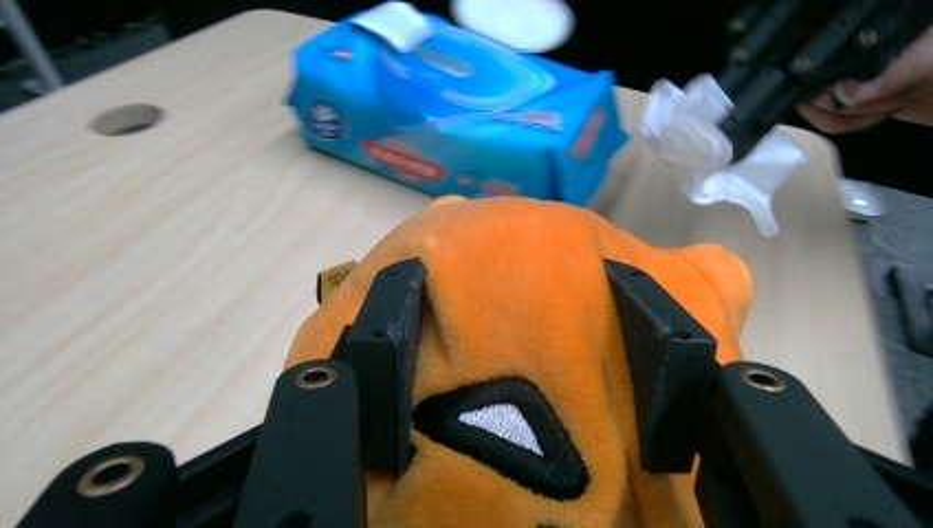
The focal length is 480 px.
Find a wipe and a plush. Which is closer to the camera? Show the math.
Wipe: at (678, 128), depth ≈ 19.6 cm
Plush: at (527, 436), depth ≈ 8.1 cm
Compare the depths: 8.1 < 19.6
Closer to the camera: plush
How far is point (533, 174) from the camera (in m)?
0.264
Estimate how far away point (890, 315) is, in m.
1.142
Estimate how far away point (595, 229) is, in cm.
11.0
